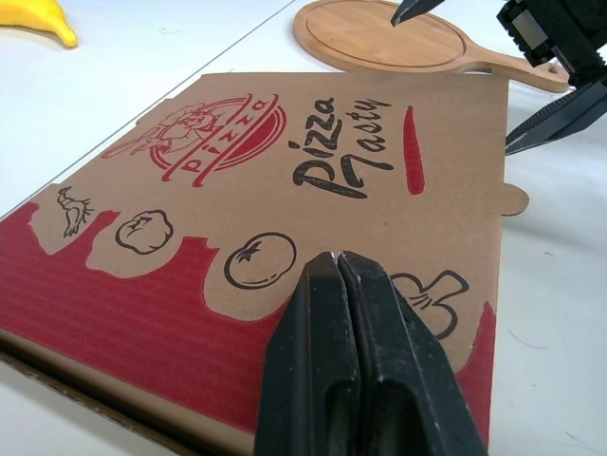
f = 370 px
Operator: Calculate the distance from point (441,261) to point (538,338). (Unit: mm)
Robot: around 110 millimetres
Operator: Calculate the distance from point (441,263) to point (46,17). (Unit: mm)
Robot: around 402 millimetres
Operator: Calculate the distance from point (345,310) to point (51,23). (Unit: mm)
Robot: around 401 millimetres
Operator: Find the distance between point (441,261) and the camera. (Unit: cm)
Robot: around 10.6 centimetres
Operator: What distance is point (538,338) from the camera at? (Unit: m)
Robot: around 0.177 metres
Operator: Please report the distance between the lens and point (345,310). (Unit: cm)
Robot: around 6.8 centimetres
